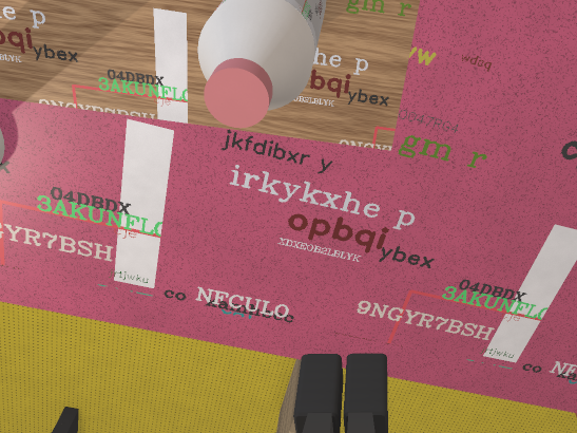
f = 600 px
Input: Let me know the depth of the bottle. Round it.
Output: 12 inches.
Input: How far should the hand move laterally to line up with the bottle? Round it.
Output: Left: 2 inches.
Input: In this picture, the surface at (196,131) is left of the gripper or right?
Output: Left.
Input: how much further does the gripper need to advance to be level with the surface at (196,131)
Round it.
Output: 13 inches.
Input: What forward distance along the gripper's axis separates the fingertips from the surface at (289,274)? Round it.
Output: 13 inches.
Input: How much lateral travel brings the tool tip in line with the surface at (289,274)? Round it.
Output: Left: 3 inches.
